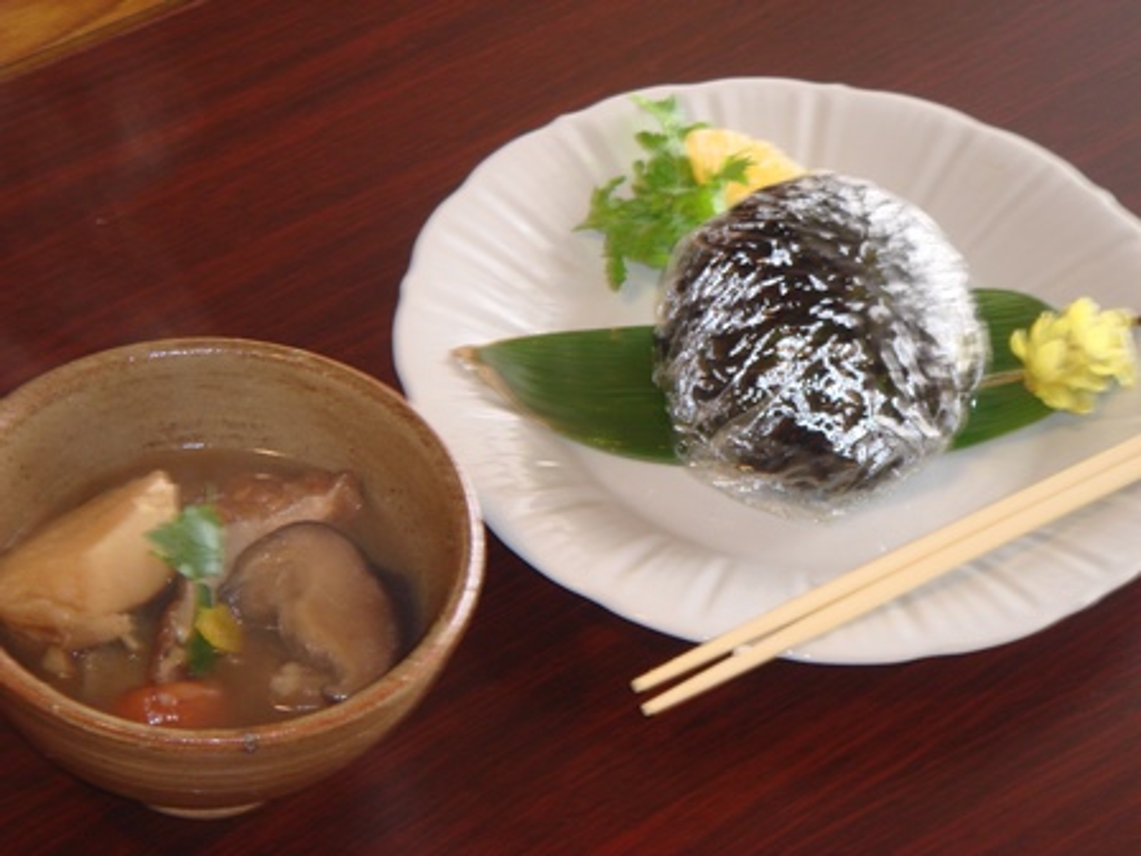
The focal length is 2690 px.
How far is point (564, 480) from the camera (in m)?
0.706
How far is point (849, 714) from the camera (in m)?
0.661
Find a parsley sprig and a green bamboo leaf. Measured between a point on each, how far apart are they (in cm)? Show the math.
Parsley sprig: at (655, 197), depth ≈ 77.3 cm
Green bamboo leaf: at (635, 406), depth ≈ 73.3 cm
Difference in the image plane ≈ 6.1 cm
Depth difference = 77.3 - 73.3 = 4.0 cm
Straight-line distance = √(difference in the image plane² + depth difference²) = √(6.1² + 4.0²) = 7.3 cm
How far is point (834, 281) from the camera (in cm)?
70.6
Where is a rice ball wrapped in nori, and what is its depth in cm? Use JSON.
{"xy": [816, 345], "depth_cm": 70.1}
